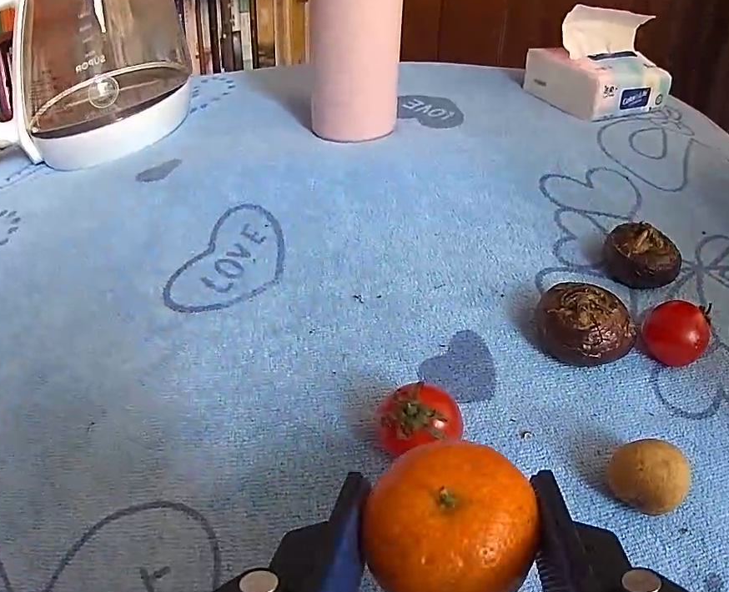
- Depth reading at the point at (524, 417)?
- The depth is 175 mm.
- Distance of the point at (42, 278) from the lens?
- Approximately 243 mm.
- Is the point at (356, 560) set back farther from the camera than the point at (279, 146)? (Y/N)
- N
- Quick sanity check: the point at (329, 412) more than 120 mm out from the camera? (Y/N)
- Y
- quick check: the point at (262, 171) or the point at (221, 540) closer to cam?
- The point at (221, 540) is nearer.
